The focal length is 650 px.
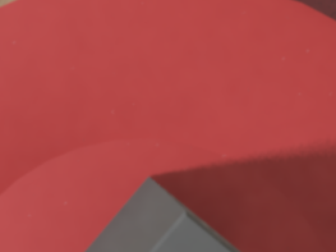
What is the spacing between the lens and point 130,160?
22.7 centimetres

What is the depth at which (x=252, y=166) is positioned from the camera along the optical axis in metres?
0.233

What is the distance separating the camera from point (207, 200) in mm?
231

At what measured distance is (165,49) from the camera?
0.719 feet

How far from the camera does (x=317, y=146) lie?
23.0 cm

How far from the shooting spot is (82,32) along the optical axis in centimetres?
21.4

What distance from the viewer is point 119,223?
0.683ft
